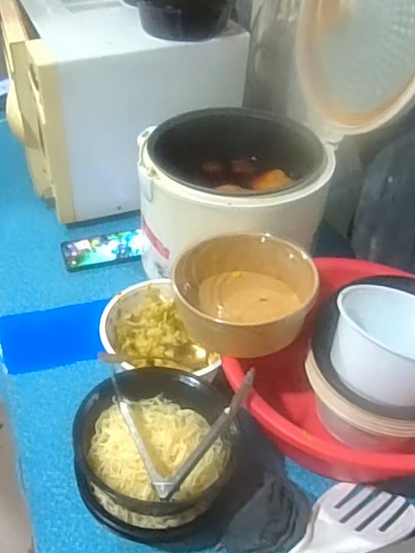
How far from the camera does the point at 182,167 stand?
867 mm

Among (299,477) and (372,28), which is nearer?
(299,477)

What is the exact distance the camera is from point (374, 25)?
745mm

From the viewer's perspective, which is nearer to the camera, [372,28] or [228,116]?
[372,28]

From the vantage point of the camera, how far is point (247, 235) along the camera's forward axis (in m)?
0.711

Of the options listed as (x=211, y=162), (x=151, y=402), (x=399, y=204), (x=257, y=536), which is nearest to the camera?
(x=257, y=536)

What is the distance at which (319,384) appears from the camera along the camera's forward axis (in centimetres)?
65.3

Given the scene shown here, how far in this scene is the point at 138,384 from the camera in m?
0.633

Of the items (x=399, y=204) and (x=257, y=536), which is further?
(x=399, y=204)

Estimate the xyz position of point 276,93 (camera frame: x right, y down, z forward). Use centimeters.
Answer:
(13.1, -36.5, 115.4)

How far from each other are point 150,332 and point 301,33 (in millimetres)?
500

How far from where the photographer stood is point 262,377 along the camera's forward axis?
0.736 meters

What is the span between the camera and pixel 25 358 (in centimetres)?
75.2

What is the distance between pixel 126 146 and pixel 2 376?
1.447ft

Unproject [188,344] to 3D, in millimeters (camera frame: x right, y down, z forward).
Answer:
(-28, 90, 726)

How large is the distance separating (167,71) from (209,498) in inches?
25.45

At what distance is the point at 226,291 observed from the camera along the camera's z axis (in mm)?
695

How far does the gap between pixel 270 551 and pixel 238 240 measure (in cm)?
36.0

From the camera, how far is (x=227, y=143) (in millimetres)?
854

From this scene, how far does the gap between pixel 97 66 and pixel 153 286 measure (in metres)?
0.348

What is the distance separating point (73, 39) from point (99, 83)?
83mm

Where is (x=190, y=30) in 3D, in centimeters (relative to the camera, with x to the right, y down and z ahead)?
(-3.0, -37.5, 86.9)

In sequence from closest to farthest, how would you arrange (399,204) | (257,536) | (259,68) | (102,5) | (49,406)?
(257,536), (49,406), (399,204), (102,5), (259,68)
